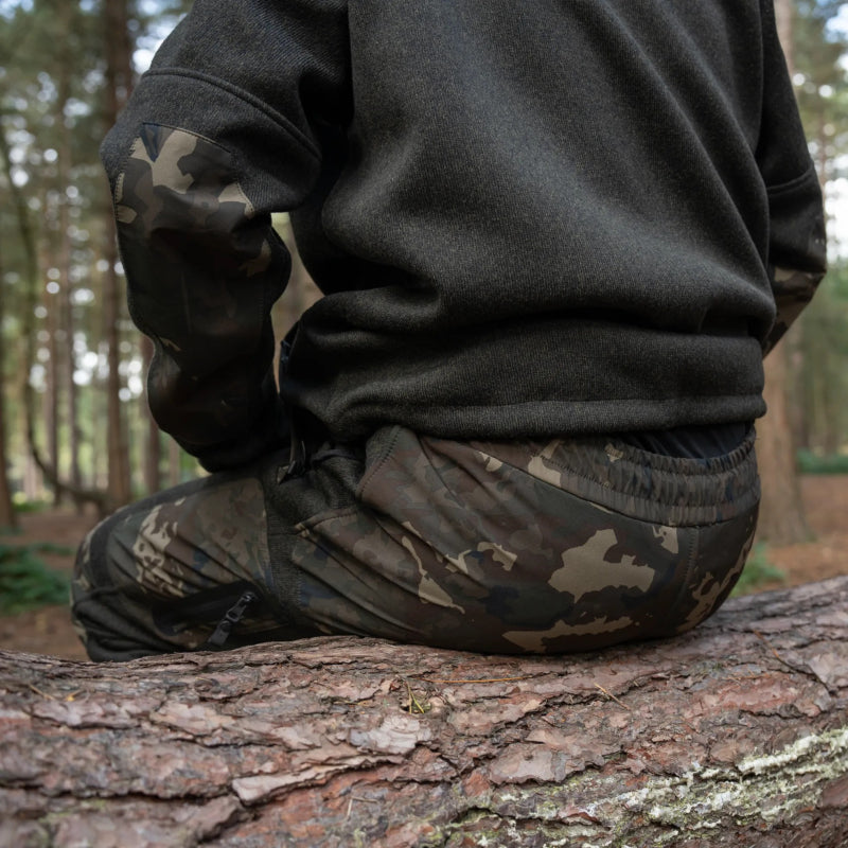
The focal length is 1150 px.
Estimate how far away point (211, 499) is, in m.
1.11
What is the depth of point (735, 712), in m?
1.02
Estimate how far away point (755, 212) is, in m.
1.13
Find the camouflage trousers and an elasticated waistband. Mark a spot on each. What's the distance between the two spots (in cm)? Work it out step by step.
Camouflage trousers: pixel (427, 549), depth ≈ 98.1 cm
Elasticated waistband: pixel (658, 480), depth ≈ 98.8 cm
Difference across the image ≈ 20.6 cm
Depth difference = 98.8 - 98.1 = 0.7 cm
Total distance = sqrt(difference across the image^2 + depth difference^2) = sqrt(20.6^2 + 0.7^2) = 20.6 cm
